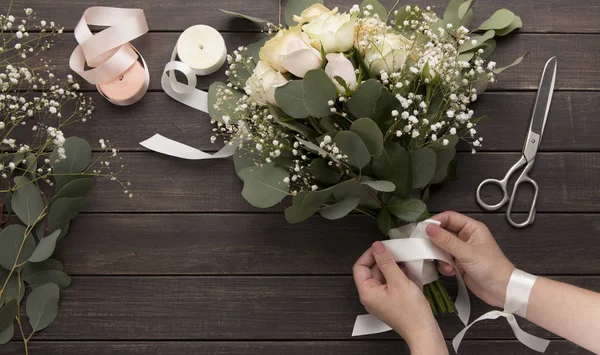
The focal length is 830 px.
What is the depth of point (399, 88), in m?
0.898
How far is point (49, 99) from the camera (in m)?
1.057
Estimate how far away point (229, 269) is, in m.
1.033
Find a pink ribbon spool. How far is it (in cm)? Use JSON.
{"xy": [112, 53], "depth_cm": 103.4}
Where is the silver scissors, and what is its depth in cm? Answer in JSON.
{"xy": [526, 151], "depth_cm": 102.1}
